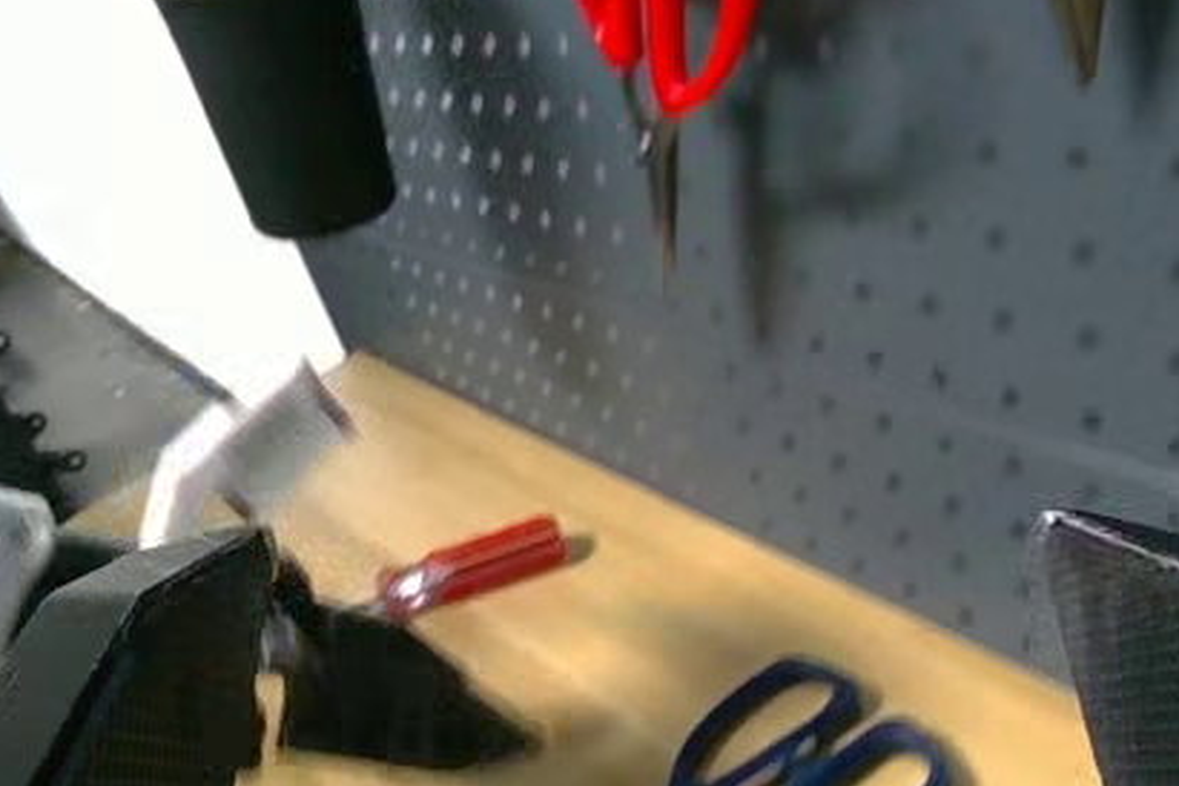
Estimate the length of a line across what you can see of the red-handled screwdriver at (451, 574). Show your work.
Physical span ≈ 9.0 cm
Edges: (378, 600), (565, 536)
Apparent span = √((565 - 378)² + (600 - 536)²) = 198 px
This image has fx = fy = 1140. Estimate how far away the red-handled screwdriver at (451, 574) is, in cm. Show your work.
Depth = focal length · physical span / apparent span = 1140 · 9.0 / 198 = 51.8 cm
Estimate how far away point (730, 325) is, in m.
0.413
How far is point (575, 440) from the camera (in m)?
0.573
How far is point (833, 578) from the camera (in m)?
0.448
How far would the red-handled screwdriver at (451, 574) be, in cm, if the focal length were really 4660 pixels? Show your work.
Depth = focal length · physical span / apparent span = 4660 · 9.0 / 198 = 211.8 cm
